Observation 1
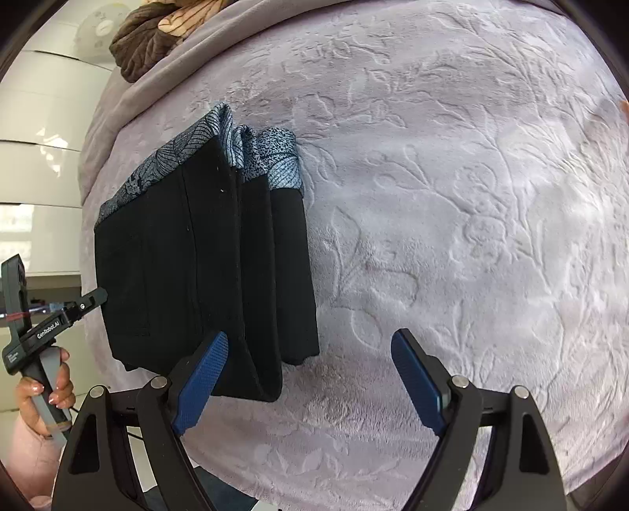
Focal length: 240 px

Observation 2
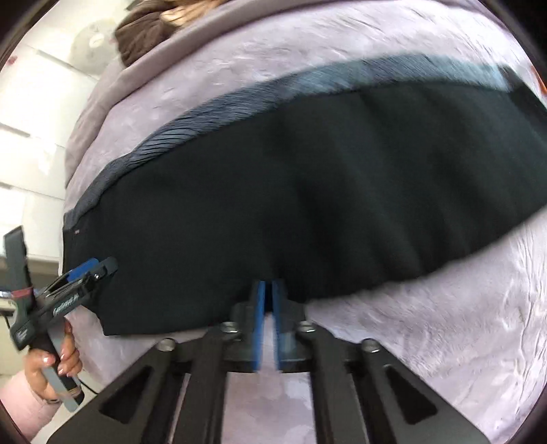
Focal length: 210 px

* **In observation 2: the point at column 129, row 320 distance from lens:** 0.17 m.
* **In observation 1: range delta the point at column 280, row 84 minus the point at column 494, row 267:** 0.05 m.
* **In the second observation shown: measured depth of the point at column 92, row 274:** 0.17 m.
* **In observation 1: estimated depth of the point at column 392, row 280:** 0.14 m.
